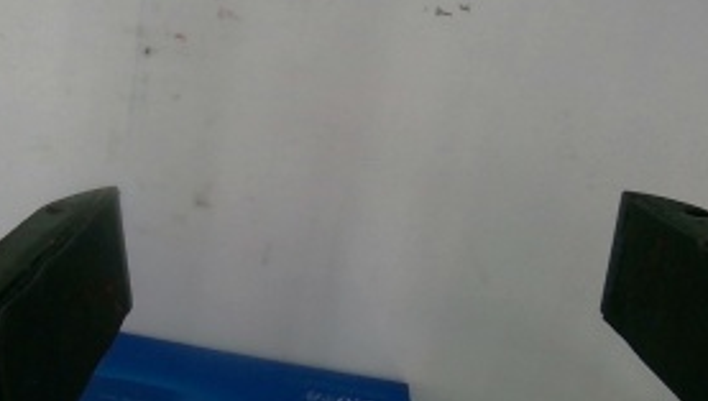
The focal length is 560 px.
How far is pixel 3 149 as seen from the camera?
26.1cm

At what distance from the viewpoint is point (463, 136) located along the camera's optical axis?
26.0 cm

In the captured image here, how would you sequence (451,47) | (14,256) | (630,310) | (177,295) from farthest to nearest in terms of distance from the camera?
(177,295)
(451,47)
(630,310)
(14,256)

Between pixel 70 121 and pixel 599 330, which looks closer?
pixel 70 121

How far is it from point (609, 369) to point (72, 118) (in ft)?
0.952

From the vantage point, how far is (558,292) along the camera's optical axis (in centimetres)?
27.7

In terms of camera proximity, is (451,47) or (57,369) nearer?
(57,369)

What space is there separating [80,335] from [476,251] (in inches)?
8.60

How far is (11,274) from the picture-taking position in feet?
0.207

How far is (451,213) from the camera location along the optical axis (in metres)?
0.268

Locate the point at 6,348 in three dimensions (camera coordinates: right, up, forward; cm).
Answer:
(-3.8, -1.6, 5.8)

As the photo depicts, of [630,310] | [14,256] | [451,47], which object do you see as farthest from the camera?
[451,47]

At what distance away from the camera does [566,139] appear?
261mm

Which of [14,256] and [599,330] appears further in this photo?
[599,330]

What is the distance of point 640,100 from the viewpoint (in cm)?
25.8

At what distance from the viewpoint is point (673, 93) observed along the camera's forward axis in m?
0.257

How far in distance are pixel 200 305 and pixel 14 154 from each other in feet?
0.393

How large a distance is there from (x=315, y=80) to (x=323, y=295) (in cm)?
10.5

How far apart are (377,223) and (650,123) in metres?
0.132

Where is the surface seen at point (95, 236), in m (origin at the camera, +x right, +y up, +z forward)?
(-0.039, -0.005, 0.080)

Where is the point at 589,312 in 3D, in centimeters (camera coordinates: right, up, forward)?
(11.3, -5.4, 27.9)

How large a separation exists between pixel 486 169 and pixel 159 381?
17.9 cm

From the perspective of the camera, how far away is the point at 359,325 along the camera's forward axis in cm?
28.0
